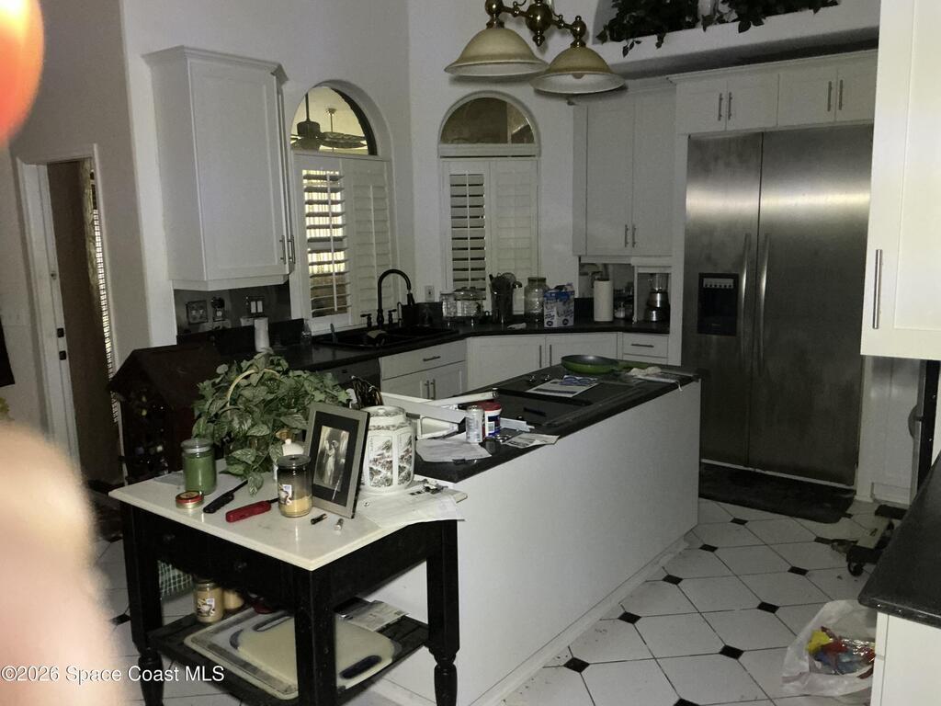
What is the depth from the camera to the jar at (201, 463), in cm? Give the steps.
Opposite edges: (199, 437), (204, 496)
True size across the view: about 18.1 cm
Size in the image = sqrt((204 - 199)^2 + (496 - 437)^2) = 59 px
Focal length: about 760 px
Distance = focal length * true size / size in the image = 760 * 18.1 / 59 = 233.2 cm
